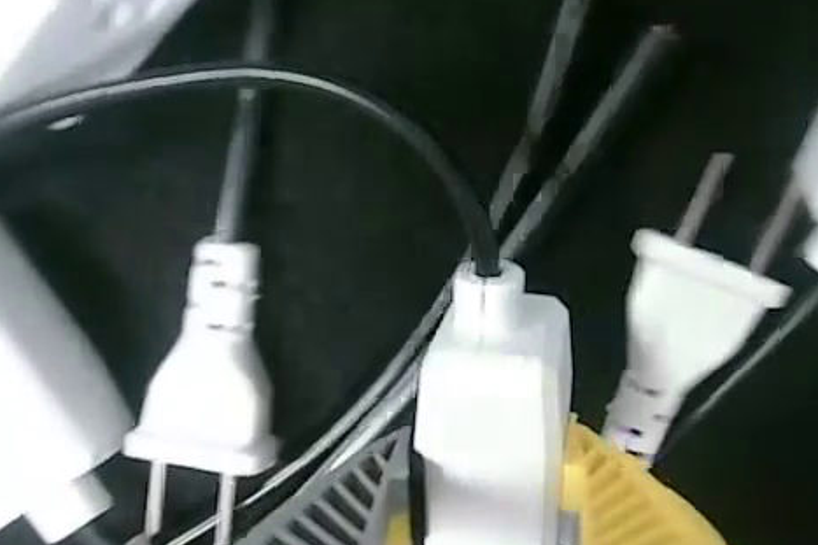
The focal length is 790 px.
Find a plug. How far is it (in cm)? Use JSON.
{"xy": [205, 410], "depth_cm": 13.8}
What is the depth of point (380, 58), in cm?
13.0
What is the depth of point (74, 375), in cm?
13.8
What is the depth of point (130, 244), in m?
0.139
